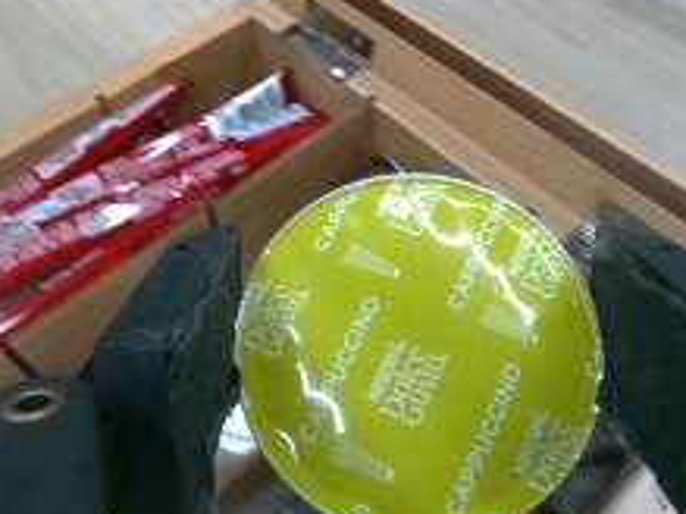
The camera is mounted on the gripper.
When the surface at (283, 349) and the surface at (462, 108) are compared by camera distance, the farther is the surface at (462, 108).
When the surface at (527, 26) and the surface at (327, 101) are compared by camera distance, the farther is the surface at (527, 26).
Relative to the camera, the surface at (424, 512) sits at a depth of 8.1 cm.
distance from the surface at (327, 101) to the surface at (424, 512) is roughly 19.7 cm
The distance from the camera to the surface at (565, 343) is 8.4 cm.
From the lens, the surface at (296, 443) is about 8.4 cm away.
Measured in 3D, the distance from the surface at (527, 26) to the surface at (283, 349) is 33.2 cm.
